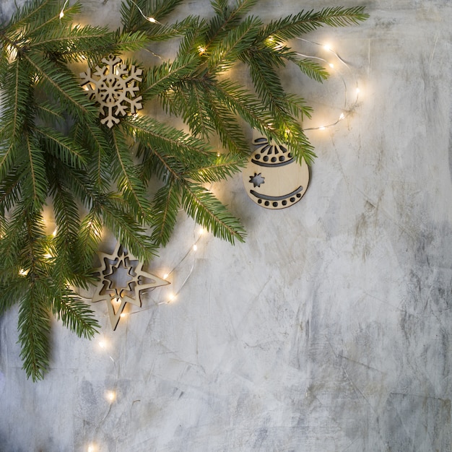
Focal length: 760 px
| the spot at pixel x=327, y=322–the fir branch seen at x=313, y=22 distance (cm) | 36 |
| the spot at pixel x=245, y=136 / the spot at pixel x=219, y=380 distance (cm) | 31 |
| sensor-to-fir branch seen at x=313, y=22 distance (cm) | 89 |
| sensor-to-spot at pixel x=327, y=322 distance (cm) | 93 |
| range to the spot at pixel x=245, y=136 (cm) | 93 |
